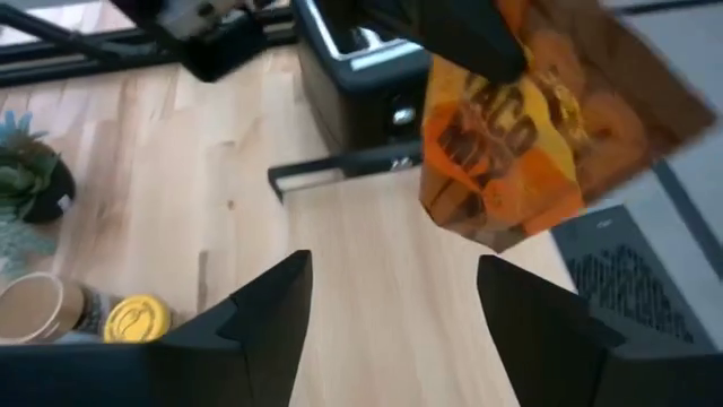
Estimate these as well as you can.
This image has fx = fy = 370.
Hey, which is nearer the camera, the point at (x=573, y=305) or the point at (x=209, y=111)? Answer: point at (x=573, y=305)
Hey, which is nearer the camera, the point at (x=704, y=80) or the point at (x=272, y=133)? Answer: point at (x=272, y=133)
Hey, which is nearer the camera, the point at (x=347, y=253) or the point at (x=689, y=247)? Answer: point at (x=347, y=253)
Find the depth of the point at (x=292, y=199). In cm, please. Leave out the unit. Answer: 29.7
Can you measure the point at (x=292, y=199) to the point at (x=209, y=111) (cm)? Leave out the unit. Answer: 31.9
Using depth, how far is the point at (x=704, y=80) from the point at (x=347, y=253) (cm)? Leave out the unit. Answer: 192.1
